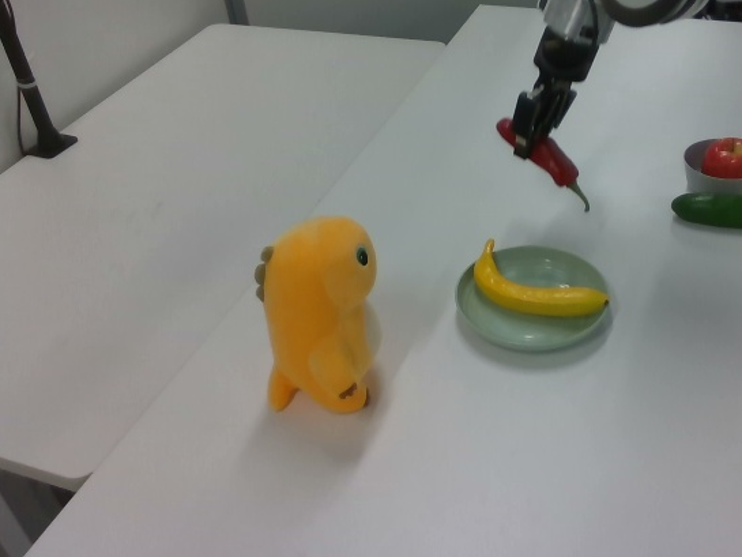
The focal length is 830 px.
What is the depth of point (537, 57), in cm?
108.6
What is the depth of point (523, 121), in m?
1.118
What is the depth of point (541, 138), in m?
1.157
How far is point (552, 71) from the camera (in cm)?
106.9
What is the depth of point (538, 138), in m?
1.159
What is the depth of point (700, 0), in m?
0.978
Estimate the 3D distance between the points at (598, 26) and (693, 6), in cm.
11.8
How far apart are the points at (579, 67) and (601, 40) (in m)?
0.043
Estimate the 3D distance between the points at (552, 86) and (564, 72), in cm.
2.5
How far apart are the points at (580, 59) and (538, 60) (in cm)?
5.6
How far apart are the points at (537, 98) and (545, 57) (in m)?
0.056
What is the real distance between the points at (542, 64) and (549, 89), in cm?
3.3
